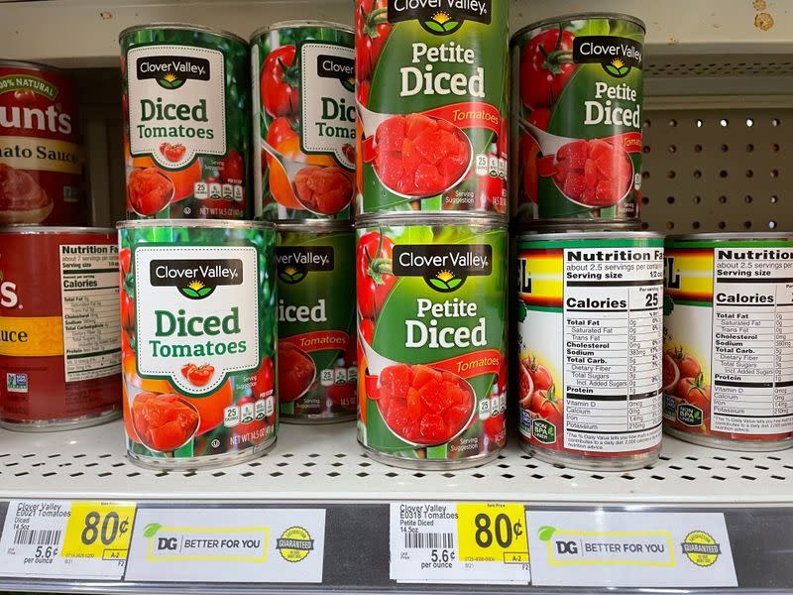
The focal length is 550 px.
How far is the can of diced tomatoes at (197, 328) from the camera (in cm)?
26.2
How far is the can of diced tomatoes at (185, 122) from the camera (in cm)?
31.0
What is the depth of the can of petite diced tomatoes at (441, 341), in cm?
26.2
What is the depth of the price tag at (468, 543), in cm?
22.0
